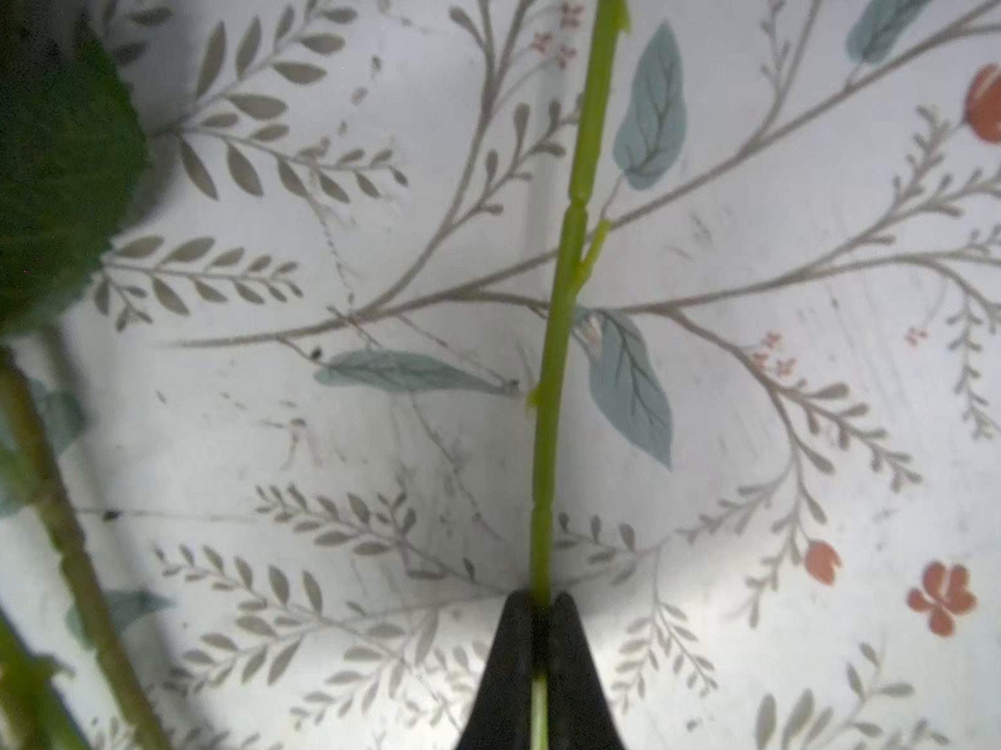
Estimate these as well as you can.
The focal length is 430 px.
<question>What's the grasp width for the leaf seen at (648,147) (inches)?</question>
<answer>about 0.5 inches</answer>
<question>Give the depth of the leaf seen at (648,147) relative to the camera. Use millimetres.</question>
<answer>about 92 millimetres</answer>
